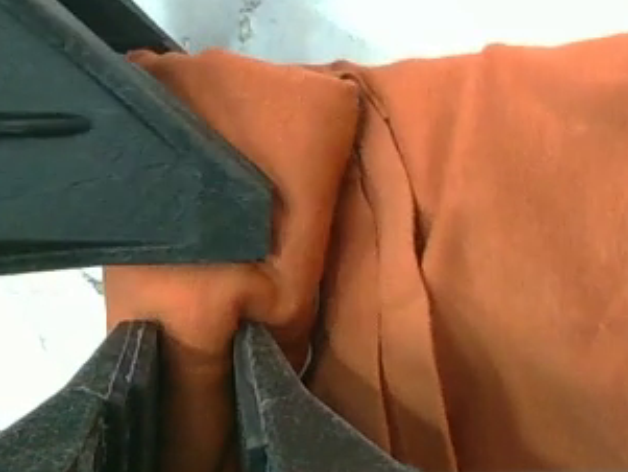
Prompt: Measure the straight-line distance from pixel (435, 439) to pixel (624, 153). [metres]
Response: 0.050

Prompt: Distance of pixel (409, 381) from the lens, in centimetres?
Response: 13.0

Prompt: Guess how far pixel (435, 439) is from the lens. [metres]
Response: 0.127

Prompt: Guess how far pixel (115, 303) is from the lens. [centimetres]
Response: 14.4

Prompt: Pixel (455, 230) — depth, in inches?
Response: 5.1

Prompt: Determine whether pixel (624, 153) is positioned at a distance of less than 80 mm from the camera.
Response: No

